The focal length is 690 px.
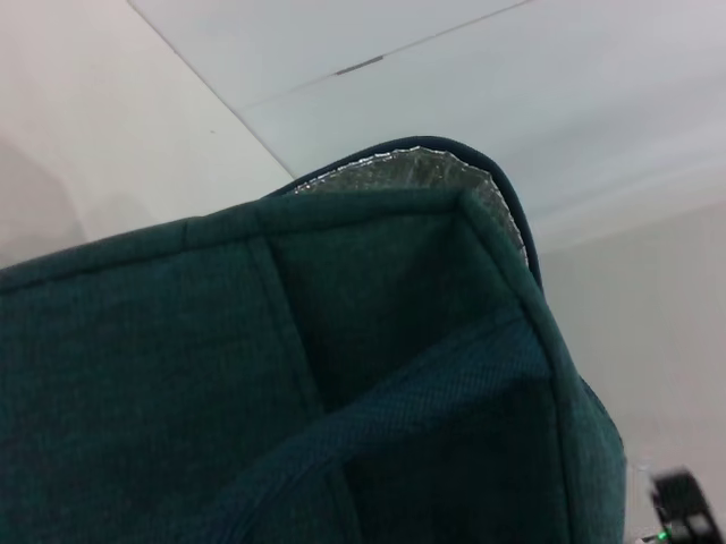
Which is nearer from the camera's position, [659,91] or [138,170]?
[138,170]

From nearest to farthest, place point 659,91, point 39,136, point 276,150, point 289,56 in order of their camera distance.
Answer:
1. point 39,136
2. point 289,56
3. point 276,150
4. point 659,91

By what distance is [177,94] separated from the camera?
0.473 meters

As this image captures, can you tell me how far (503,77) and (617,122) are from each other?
0.271 m

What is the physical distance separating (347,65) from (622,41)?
27.6 centimetres

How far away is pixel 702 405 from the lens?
154.8 cm

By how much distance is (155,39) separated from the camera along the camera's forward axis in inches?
18.13

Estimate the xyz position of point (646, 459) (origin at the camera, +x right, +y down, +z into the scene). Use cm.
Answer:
(65.0, 41.4, 156.4)

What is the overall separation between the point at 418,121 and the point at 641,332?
41.69 inches

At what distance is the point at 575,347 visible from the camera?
5.105 ft

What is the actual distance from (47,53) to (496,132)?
554 millimetres

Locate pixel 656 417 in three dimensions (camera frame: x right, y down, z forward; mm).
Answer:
(670, 318, 1556)

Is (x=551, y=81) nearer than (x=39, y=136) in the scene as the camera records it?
No

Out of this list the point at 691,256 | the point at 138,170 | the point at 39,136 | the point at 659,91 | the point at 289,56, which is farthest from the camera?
the point at 691,256

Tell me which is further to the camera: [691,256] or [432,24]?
[691,256]

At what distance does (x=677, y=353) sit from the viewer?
5.067 ft

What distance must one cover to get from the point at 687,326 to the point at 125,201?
147.0cm

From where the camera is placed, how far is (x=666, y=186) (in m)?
1.225

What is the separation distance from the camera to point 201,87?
1.728 ft

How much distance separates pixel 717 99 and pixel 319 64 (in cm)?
58.1

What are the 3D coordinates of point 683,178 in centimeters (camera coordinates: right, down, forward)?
(56.5, -16.8, 120.5)

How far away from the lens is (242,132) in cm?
60.9

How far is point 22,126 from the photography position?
0.925ft
